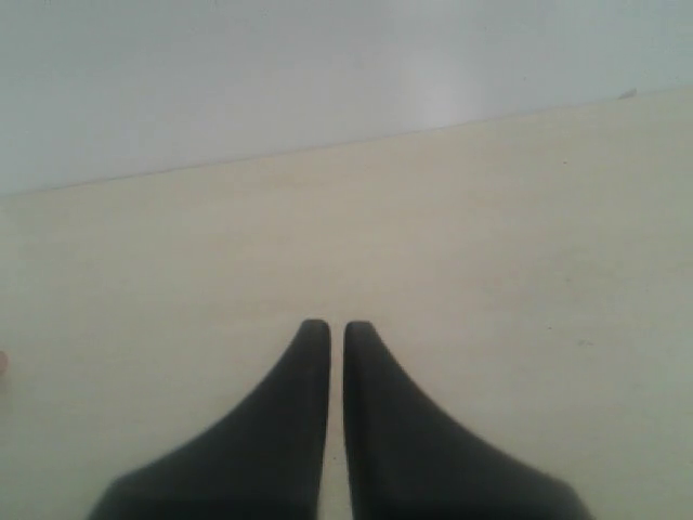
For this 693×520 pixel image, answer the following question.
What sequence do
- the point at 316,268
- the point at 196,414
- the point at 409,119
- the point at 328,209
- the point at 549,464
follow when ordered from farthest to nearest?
the point at 409,119 → the point at 328,209 → the point at 316,268 → the point at 196,414 → the point at 549,464

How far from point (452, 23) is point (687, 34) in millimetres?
276

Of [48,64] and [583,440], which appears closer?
[583,440]

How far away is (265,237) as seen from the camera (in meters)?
0.510

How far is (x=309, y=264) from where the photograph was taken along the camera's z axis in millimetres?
465

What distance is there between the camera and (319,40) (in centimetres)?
57.5

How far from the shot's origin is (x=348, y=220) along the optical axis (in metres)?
0.514

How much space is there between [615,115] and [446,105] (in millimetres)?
191

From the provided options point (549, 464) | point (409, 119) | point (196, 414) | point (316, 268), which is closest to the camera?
point (549, 464)

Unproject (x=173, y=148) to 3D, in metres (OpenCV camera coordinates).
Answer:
(-0.198, -0.101, 0.621)

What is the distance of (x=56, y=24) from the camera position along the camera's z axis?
53.7cm

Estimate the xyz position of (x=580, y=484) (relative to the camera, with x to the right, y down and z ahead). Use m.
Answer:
(0.122, 0.128, 0.278)

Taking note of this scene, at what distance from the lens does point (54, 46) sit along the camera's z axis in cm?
54.7

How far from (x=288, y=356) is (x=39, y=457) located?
330mm

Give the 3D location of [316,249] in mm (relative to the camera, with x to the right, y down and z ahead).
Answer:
(-25, 13, 481)

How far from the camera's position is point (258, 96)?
59.9 cm

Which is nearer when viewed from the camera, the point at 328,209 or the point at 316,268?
the point at 316,268

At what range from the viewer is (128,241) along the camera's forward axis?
1.772 ft

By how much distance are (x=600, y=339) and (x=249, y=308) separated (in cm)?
25.6

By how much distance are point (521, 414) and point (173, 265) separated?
325mm

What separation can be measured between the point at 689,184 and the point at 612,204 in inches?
2.90

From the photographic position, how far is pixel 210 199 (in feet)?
1.927

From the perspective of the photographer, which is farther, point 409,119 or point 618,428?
point 409,119
